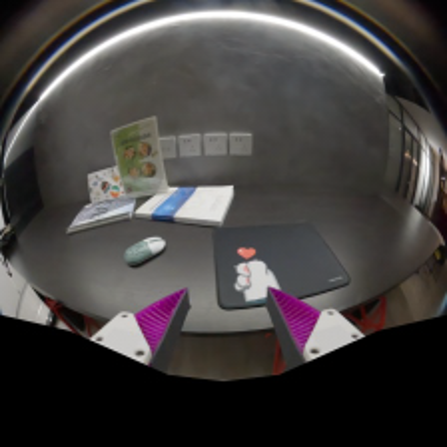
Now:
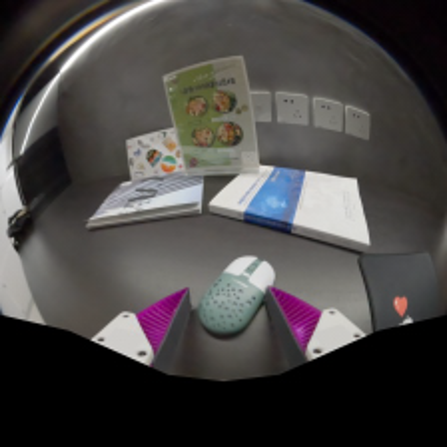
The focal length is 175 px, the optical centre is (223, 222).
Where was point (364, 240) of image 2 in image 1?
[216, 219]
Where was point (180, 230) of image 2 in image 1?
[120, 227]
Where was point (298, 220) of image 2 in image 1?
[177, 214]
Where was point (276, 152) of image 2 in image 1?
[181, 177]
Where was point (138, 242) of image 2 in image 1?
[98, 235]
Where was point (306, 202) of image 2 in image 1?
[187, 205]
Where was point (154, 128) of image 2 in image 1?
[105, 166]
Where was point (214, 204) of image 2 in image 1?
[137, 212]
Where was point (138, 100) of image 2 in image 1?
[95, 144]
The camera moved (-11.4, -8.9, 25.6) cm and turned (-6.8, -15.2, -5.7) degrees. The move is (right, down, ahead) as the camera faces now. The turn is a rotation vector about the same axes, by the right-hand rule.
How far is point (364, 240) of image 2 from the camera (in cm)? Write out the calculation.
Same point in image 1: (216, 219)
Lens distortion: too large to triangulate
Depth by eye ≈ 21.0 cm
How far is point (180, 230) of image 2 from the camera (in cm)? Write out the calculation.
Same point in image 1: (120, 227)
Lens distortion: too large to triangulate
Depth by eye ≈ 30.9 cm
